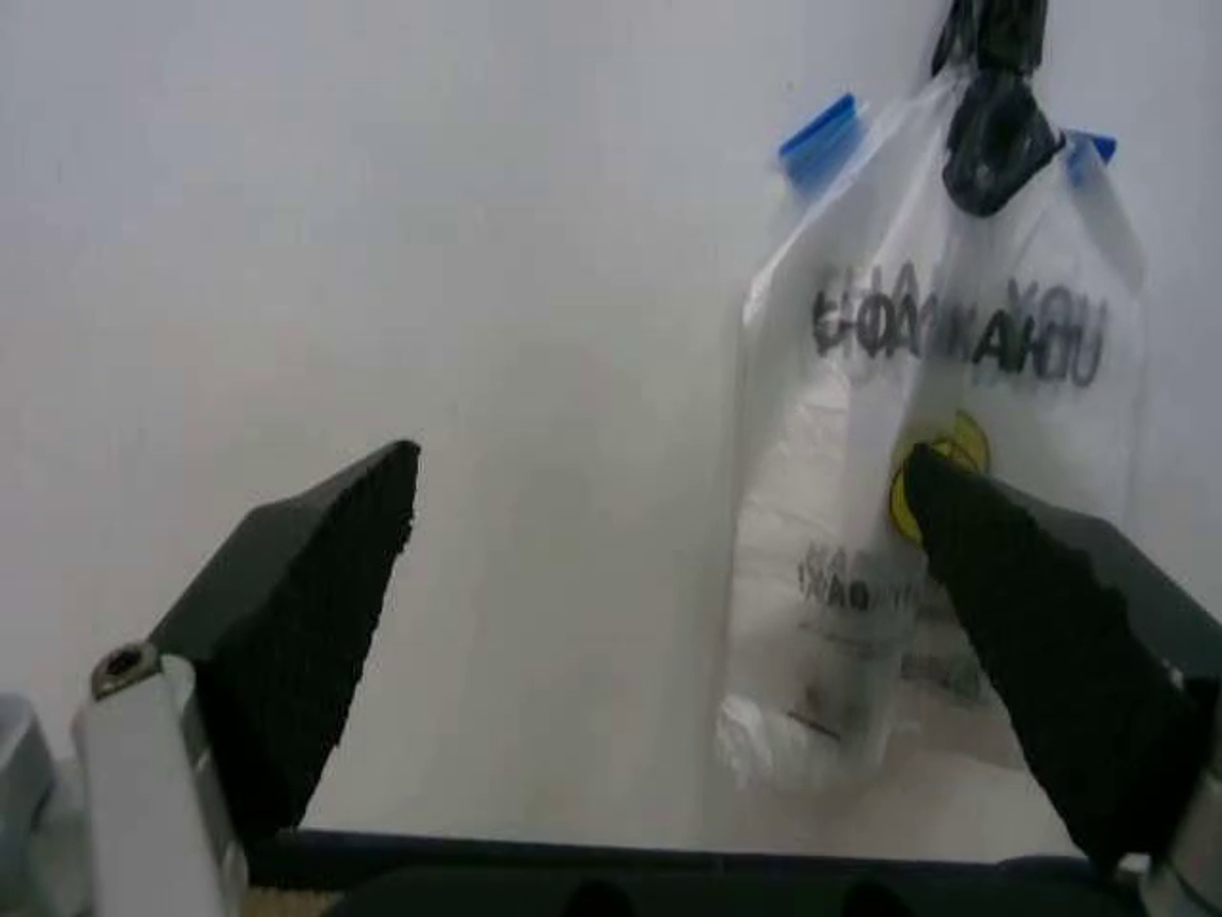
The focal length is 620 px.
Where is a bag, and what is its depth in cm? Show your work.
Position in the image: (909, 319)
Edges: (740, 421), (1132, 445)
Size in pixels = √((1132 − 740)² + (445 − 421)²) = 393 px
True size ≈ 28.3 cm
Depth = focal length × true size ÷ size in pixels = 620 × 28.3 ÷ 393 = 44.6 cm
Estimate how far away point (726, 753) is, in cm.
47.1
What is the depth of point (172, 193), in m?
0.426
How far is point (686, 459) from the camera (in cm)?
48.4
